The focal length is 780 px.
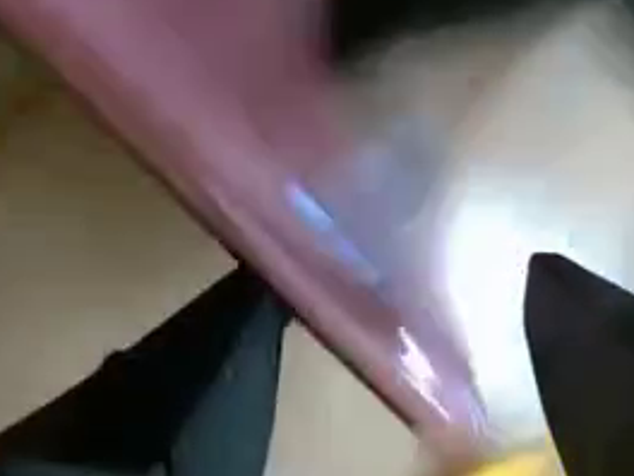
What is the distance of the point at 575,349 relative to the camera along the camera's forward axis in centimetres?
8.9

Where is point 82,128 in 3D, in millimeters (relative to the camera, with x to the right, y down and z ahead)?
(-39, -18, 131)

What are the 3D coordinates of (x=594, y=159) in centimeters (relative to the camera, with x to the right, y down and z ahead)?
(9.4, -2.7, 26.1)

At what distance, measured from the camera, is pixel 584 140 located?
255 mm

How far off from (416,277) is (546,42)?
0.09 m

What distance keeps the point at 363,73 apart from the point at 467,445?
0.338 feet

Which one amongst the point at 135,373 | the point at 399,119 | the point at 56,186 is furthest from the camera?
the point at 399,119

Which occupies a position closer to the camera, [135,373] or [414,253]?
[135,373]

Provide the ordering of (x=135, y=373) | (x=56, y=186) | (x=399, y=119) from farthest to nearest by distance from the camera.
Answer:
(x=399, y=119) → (x=56, y=186) → (x=135, y=373)

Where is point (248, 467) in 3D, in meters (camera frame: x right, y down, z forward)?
(-0.007, 0.025, 0.088)

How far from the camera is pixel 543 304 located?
97 millimetres

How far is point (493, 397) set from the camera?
221mm

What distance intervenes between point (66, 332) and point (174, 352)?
0.06m

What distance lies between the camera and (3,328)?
12.4 centimetres

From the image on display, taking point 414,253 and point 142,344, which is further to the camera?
point 414,253

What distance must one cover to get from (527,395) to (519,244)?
45mm

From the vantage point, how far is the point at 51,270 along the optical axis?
12.8 cm

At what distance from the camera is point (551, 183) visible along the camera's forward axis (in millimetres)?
240

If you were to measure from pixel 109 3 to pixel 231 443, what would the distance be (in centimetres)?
7.9

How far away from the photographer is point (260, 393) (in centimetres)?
9.1

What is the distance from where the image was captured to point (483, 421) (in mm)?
217

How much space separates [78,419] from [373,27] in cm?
11.8
